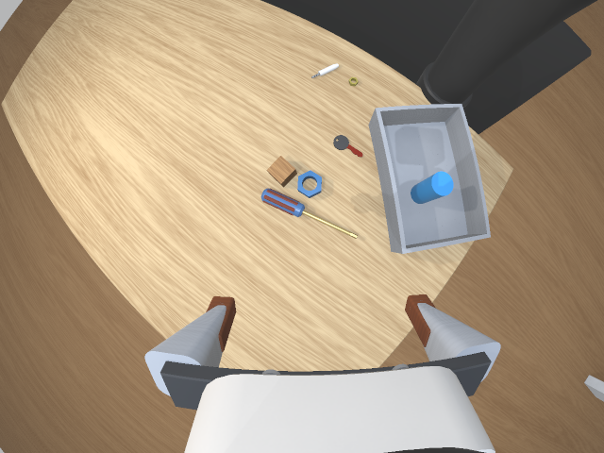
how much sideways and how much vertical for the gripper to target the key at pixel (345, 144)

2.3 inches right / 2.0 inches up

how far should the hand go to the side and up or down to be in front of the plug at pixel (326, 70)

1.3 inches right / 6.7 inches up

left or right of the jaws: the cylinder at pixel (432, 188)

right

